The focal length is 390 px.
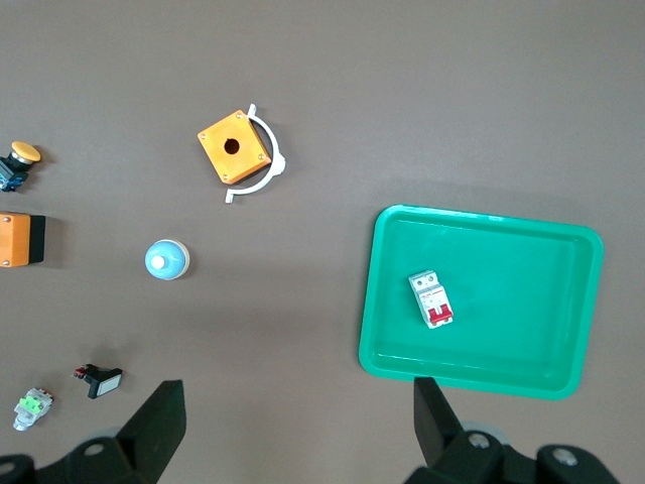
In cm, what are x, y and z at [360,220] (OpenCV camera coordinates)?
(5.4, -3.6, 59.8)

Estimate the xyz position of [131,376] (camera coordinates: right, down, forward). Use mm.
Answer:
(-320, 220, 641)

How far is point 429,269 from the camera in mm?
597

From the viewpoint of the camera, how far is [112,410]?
64.8 centimetres

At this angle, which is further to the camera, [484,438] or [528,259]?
[528,259]

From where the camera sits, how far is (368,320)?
0.584m

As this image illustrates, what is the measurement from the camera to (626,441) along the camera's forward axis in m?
0.603

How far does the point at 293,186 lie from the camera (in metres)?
0.599

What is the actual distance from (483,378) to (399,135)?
0.389 m

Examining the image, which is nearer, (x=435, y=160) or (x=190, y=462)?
(x=435, y=160)

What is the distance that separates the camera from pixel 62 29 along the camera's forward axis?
0.597m

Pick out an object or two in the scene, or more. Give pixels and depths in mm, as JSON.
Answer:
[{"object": "green tray", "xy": [474, 377], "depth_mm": 590}]

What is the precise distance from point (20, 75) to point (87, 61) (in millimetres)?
110

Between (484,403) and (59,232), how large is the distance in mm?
733

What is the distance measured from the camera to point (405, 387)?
24.28 inches

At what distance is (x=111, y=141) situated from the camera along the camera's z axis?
608mm

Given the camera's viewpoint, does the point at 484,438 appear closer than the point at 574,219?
Yes

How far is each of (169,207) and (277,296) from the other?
0.725 feet
